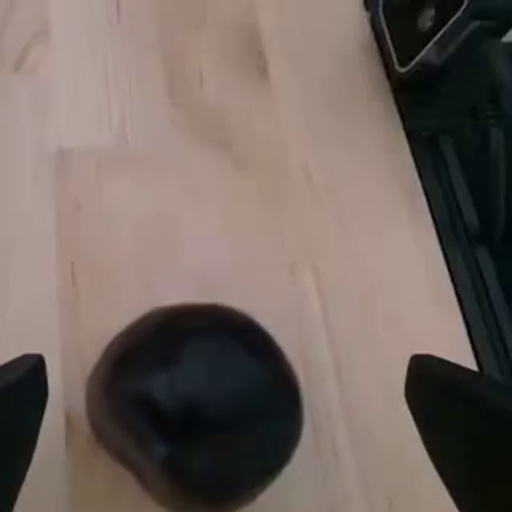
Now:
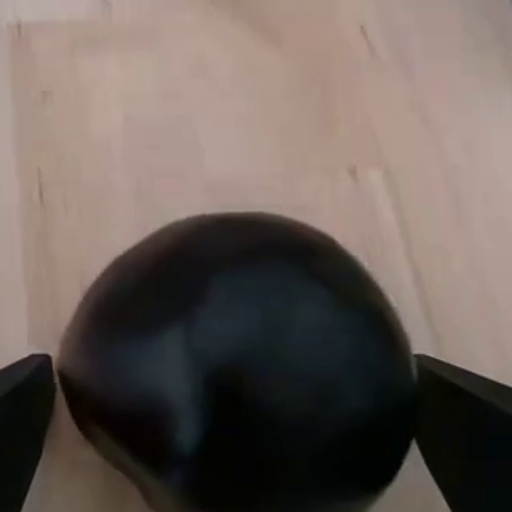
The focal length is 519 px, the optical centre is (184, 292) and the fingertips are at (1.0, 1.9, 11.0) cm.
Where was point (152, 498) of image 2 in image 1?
[143, 475]
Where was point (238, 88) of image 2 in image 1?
[216, 205]
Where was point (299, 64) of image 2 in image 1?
[260, 190]
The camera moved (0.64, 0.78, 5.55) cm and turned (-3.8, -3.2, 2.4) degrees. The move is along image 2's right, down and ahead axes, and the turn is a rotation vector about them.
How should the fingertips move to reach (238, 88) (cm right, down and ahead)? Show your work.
Match in image 1: (216, 205)
Lens distortion: small
Corrected for the turn = (216, 205) rotated by (3.8, 3.2, -2.4) degrees = (241, 167)
Shift in y = 167 - 88 = 79 px
Pixels from centre = 167 - 292 = -125 px
Depth = (focal length × move down - pixels from centre × move ahead) / shift = (519 × 0.78 - (-125) × 5.55) / 79 = (404.82 - (-693.75)) / 79 = 1098.57 / 79 = 13.9 cm
Right of the camera = (x - centre x) × depth / focal length = (238 - 184) × 13.9 / 519 = 1.4 cm
Down from the camera = (y - centre y) × depth / focal length = (88 - 292) × 13.9 / 519 = -5.5 cm
Offset = (right, down, depth) - fingertips = (1.4, -5.5, 13.9) - (1.0, 1.9, 11.0) = (0.4, -7.4, 2.9) cm
Between the fingers? no
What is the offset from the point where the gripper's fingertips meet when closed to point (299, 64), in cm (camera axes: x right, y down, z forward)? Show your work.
Match in image 1: (260, 190)
Lens distortion: small
Corrected for the turn = (260, 190) rotated by (3.8, 3.2, -2.4) degrees = (286, 149)
Shift in y = 149 - 64 = 85 px
Pixels from centre = 149 - 292 = -143 px
Depth = (focal length × move down - pixels from centre × move ahead) / shift = (519 × 0.78 - (-143) × 5.55) / 85 = (404.82 - (-793.65)) / 85 = 1198.47 / 85 = 14.1 cm
Right of the camera = (x - centre x) × depth / focal length = (299 - 184) × 14.1 / 519 = 3.1 cm
Down from the camera = (y - centre y) × depth / focal length = (64 - 292) × 14.1 / 519 = -6.2 cm
Offset = (right, down, depth) - fingertips = (3.1, -6.2, 14.1) - (1.0, 1.9, 11.0) = (2.1, -8.1, 3.1) cm
Between the fingers? no
